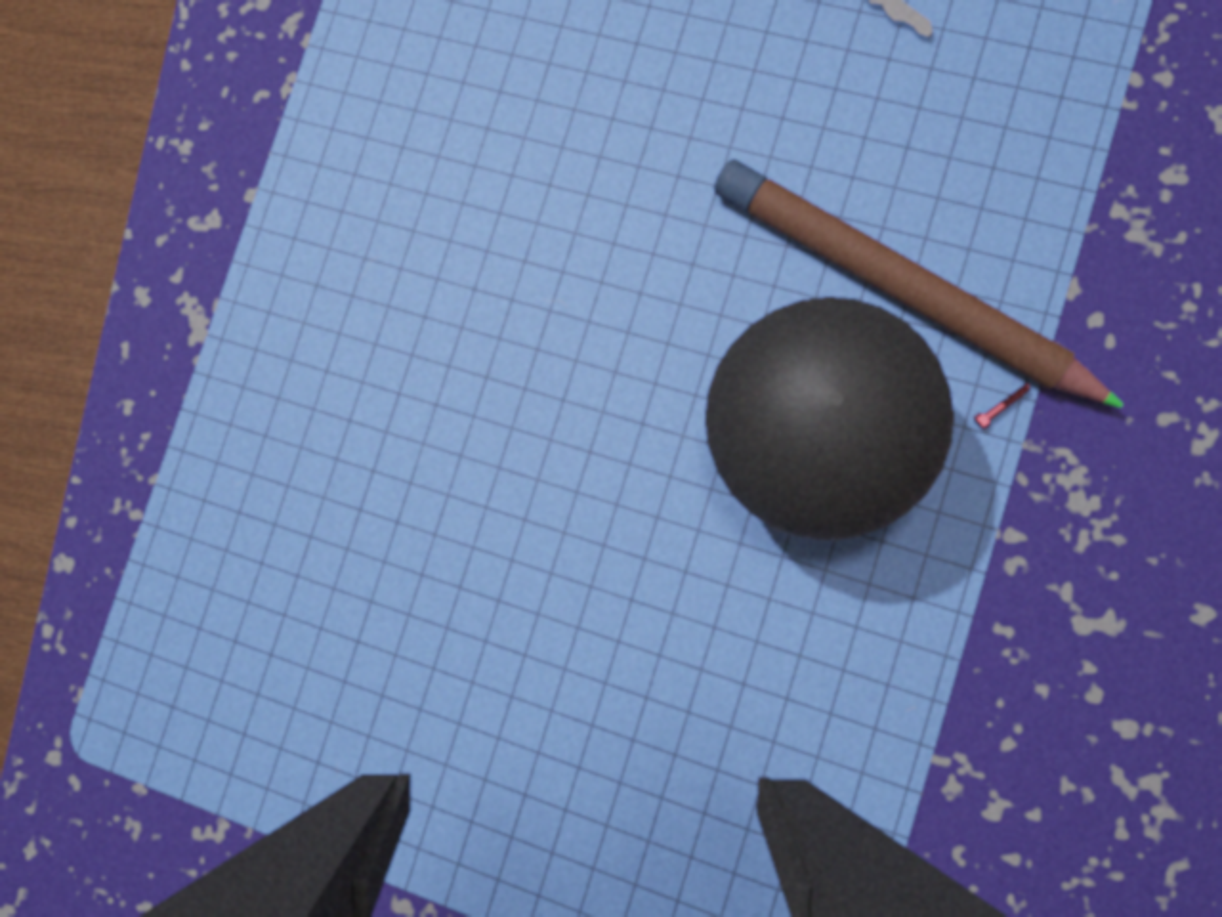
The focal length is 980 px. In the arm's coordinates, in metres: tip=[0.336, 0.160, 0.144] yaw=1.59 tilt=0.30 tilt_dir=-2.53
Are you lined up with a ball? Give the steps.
Ball: at (829, 419)
Spot straight below the gripper: (668, 684)
Offset right in the image ≈ 0.044 m
Offset up in the image ≈ 0.072 m
Image right, in the arm's axes = (cos(yaw), sin(yaw)) = (cos(1.59), sin(1.59)) = (-0.019, 1.000)
Image up, in the arm's axes = (-sin(yaw), cos(yaw)) = (-1.000, -0.019)
Move = offset right × image right + offset up × image up = 0.044 × (-0.019, 1.000) + 0.072 × (-1.000, -0.019) = (-0.073, 0.043) m
Target = tip + move = (0.336, 0.160) + (-0.073, 0.043) = (0.263, 0.203) m
Length of the move = √((-0.073)² + 0.043²) = 0.085 m
Lined up (within 0.02 m)? 0.085 ≥ 0.02, so no
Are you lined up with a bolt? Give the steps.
Bolt: at (999, 407)
Spot straight below the gripper: (668, 684)
Offset right in the image ≈ 0.099 m
Offset up in the image ≈ 0.084 m
Image right, in the arm's axes = (cos(yaw), sin(yaw)) = (cos(1.59), sin(1.59)) = (-0.019, 1.000)
Image up, in the arm's axes = (-sin(yaw), cos(yaw)) = (-1.000, -0.019)
Move = offset right × image right + offset up × image up = 0.099 × (-0.019, 1.000) + 0.084 × (-1.000, -0.019) = (-0.086, 0.097) m
Target = tip + move = (0.336, 0.160) + (-0.086, 0.097) = (0.250, 0.257) m
Length of the move = √((-0.086)² + 0.097²) = 0.130 m
Lined up (within 0.02 m)? 0.130 ≥ 0.02, so no
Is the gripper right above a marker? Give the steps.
Marker: at (907, 281)
Spot straight below the gripper: (668, 684)
Offset right in the image ≈ 0.071 m
Offset up in the image ≈ 0.121 m
Image right, in the arm's axes = (cos(yaw), sin(yaw)) = (cos(1.59), sin(1.59)) = (-0.019, 1.000)
Image up, in the arm's axes = (-sin(yaw), cos(yaw)) = (-1.000, -0.019)
Move = offset right × image right + offset up × image up = 0.071 × (-0.019, 1.000) + 0.121 × (-1.000, -0.019) = (-0.122, 0.069) m
Target = tip + move = (0.336, 0.160) + (-0.122, 0.069) = (0.214, 0.229) m
Length of the move = √((-0.122)² + 0.069²) = 0.140 m
Lined up (within 0.02 m)? 0.140 ≥ 0.02, so no
